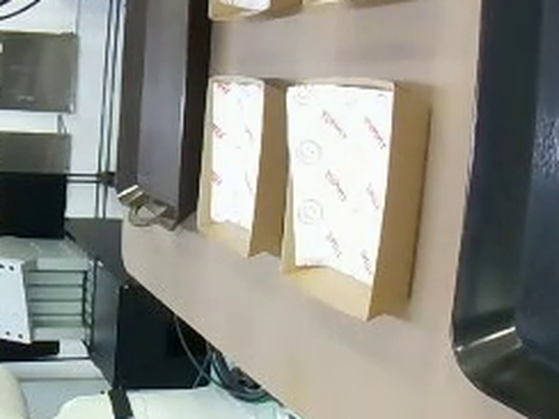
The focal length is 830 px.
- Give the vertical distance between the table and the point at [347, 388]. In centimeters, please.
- Approx. 0.0 centimetres
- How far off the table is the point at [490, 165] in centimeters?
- Approx. 2.1 centimetres
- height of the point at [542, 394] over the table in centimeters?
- Approx. 1.9 centimetres
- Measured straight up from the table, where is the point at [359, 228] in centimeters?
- Approx. 1.6 centimetres
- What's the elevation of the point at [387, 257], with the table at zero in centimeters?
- Approx. 1.8 centimetres
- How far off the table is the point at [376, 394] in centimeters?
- Approx. 0.0 centimetres
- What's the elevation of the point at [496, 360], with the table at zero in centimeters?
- Approx. 2.0 centimetres
